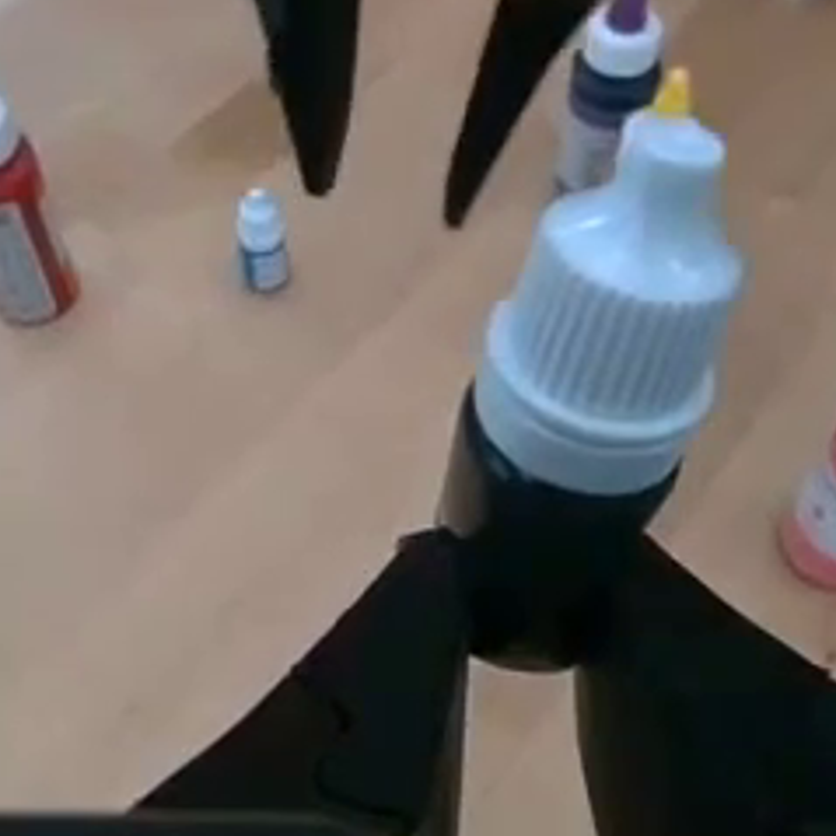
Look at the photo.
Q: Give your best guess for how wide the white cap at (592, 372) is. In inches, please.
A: 0.6 inches.
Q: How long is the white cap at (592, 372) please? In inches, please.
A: 1.1 inches.
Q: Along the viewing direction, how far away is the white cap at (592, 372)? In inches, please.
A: 3.2 inches.
